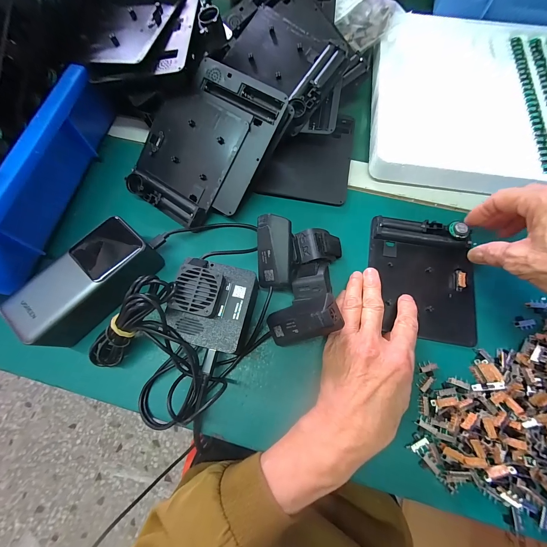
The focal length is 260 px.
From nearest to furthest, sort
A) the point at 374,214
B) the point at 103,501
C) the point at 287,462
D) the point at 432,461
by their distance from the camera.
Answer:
the point at 287,462 < the point at 432,461 < the point at 374,214 < the point at 103,501

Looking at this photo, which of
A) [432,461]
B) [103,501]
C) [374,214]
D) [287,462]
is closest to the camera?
[287,462]

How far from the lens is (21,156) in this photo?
0.752ft

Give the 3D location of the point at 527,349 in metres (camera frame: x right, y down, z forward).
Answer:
(0.244, 0.073, 0.246)

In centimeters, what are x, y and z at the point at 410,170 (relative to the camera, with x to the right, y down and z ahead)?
(15.4, -11.6, 28.8)

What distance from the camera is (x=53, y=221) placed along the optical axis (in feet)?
0.948

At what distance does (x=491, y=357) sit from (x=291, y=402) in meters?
0.198

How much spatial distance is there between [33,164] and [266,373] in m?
0.296

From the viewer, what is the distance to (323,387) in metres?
0.224

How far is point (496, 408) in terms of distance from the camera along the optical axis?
0.747 feet

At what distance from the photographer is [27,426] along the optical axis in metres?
0.930

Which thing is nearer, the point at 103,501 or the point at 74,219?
the point at 74,219

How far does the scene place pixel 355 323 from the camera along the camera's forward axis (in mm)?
234

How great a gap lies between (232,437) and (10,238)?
272 millimetres

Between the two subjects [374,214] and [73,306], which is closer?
[73,306]

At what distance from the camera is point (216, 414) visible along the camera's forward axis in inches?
9.54

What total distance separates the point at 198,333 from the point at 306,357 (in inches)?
4.26

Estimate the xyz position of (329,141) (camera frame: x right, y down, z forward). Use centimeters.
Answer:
(7.2, -17.0, 33.1)

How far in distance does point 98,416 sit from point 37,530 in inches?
13.46

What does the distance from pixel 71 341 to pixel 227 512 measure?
206mm

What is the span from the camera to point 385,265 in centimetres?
28.2

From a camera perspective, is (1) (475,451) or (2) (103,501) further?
(2) (103,501)

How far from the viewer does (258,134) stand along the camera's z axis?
26.9cm
